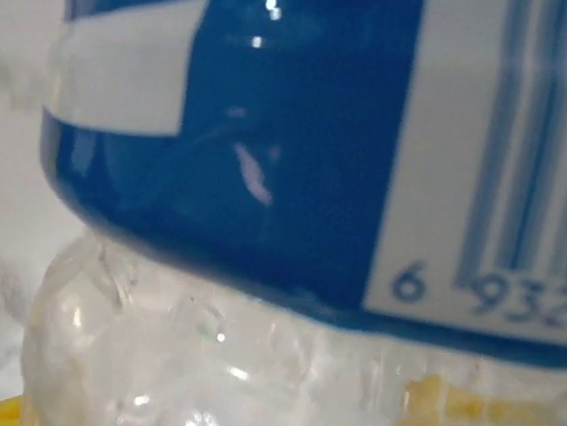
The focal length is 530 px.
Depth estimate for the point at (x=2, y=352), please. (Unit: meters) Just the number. 0.309
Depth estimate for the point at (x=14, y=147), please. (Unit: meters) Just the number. 0.374
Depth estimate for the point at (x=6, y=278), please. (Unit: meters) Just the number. 0.330
